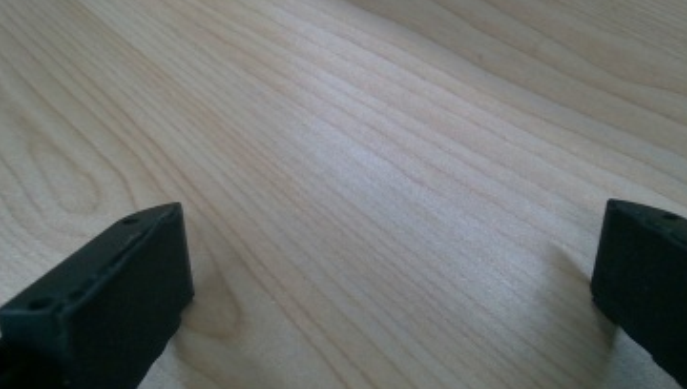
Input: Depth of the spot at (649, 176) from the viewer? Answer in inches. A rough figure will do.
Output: 4 inches.
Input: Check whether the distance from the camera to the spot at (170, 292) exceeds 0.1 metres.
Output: no
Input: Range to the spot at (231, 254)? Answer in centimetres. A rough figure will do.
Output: I'd say 10 centimetres.
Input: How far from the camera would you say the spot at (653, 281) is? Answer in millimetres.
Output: It's 68 millimetres away.
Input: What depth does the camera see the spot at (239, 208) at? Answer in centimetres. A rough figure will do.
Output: I'd estimate 11 centimetres.
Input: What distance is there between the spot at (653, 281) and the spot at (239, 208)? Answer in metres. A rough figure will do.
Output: Around 0.09 metres, point to point.
